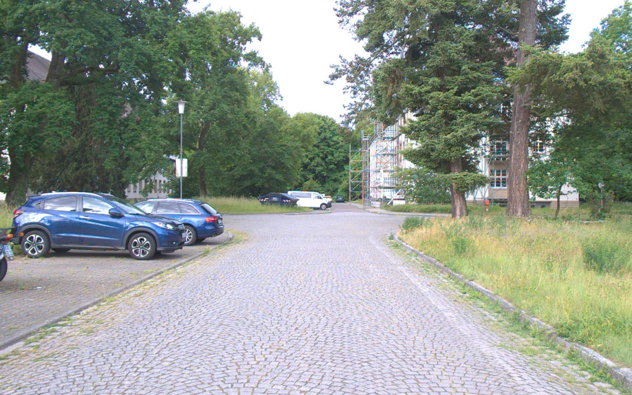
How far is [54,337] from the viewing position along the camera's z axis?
714 centimetres

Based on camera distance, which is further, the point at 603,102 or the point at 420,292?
the point at 603,102

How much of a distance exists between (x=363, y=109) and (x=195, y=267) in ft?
59.9

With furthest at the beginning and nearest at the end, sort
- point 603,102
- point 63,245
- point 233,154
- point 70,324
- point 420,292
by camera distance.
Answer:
point 233,154 → point 603,102 → point 63,245 → point 420,292 → point 70,324

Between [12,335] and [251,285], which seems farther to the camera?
[251,285]

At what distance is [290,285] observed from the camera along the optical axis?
1040cm

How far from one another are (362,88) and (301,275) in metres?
21.8

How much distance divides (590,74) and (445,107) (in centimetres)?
585

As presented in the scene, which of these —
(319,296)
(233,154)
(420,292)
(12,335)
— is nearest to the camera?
(12,335)

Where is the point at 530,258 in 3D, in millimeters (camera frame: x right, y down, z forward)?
(4516, 1223, 12562)

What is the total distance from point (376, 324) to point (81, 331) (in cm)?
353

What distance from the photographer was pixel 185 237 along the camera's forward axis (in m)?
16.0

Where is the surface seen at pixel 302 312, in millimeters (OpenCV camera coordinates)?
(-174, 1451, 8028)

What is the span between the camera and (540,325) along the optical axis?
7245 mm

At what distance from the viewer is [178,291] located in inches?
395

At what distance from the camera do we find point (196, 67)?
3464 centimetres

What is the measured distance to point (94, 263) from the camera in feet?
47.9

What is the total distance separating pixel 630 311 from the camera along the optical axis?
6668 millimetres

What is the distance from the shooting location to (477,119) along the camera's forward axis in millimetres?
25790

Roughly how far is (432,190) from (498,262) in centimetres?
4513

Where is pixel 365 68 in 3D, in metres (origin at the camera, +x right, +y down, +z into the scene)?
(2.61, -6.47, 31.60)

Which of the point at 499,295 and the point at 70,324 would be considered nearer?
the point at 70,324

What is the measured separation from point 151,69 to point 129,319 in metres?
31.2
